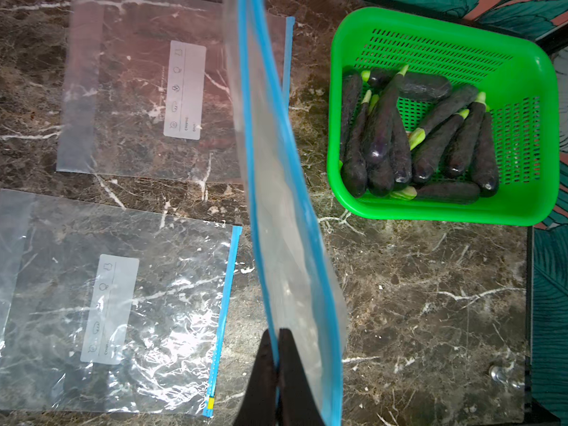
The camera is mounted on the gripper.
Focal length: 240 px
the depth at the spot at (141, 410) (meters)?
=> 0.342 meters
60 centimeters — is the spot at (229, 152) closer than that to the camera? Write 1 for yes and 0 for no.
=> 1
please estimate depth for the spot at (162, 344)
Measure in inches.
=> 13.7 inches
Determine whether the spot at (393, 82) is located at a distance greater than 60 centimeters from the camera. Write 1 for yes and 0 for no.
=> 0
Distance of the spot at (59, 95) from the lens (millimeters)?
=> 324 millimeters
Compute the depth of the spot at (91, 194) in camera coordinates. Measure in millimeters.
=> 332 millimeters
